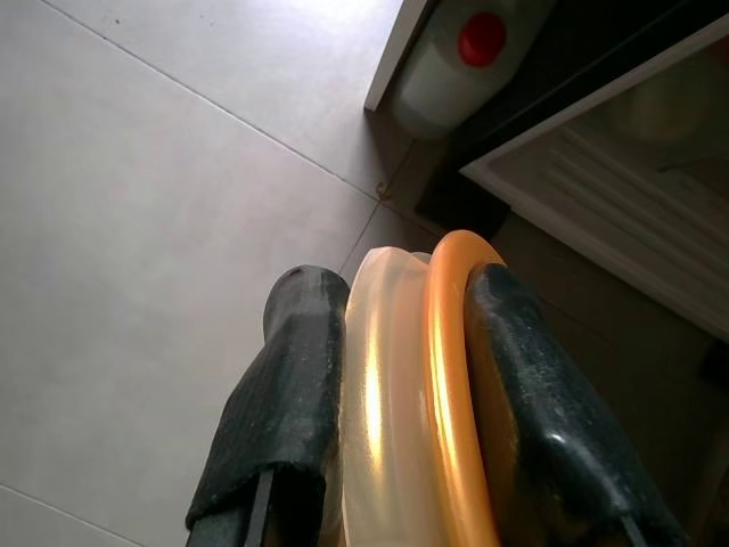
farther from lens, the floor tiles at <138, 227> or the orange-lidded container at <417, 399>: The floor tiles.
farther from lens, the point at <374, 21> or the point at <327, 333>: The point at <374, 21>.
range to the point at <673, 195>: 58.1cm.
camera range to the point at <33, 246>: 60.0cm.
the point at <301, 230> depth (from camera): 63.5cm.
